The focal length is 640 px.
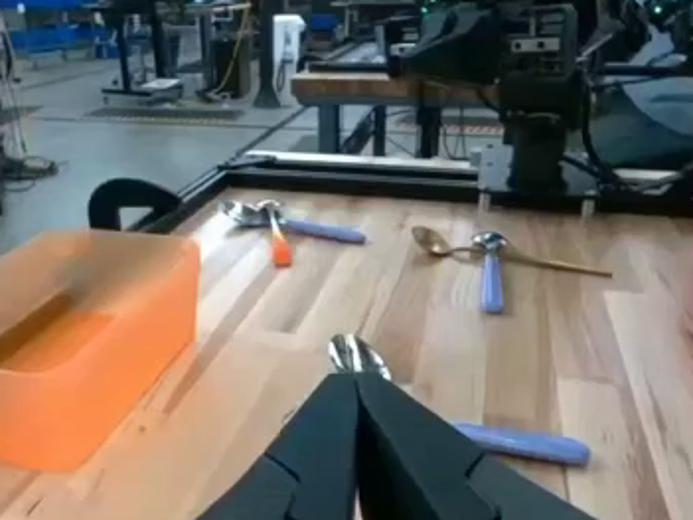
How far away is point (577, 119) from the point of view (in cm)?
67.9

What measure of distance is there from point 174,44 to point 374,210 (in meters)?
5.435

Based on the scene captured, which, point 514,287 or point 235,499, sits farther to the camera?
point 514,287

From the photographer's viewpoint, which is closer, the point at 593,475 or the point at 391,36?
the point at 593,475

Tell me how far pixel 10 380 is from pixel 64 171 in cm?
400.8

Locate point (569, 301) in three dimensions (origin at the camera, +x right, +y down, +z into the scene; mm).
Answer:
(175, 33, 517)

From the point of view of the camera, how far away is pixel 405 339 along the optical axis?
45.9 cm

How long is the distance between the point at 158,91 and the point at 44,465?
5.513 m

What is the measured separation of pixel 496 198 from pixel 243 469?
1.575ft

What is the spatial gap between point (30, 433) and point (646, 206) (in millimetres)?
635

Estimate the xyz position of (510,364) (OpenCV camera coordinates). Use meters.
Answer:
(0.108, 0.070, 0.430)

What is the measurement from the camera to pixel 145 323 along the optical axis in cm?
37.1

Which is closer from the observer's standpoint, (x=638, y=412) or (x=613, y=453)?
(x=613, y=453)

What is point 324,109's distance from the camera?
1.834 metres

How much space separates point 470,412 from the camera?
1.248 feet

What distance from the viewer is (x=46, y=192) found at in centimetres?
359.6

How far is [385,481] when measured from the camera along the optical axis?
0.262 ft

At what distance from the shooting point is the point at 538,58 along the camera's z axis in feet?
1.699

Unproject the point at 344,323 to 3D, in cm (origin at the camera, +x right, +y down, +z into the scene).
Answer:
(-0.2, 4.8, 48.0)

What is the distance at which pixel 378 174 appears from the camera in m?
0.817

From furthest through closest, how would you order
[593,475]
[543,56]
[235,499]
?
[543,56] → [593,475] → [235,499]

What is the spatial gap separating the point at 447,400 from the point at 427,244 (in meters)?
0.235

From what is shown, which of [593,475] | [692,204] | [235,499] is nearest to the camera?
[235,499]
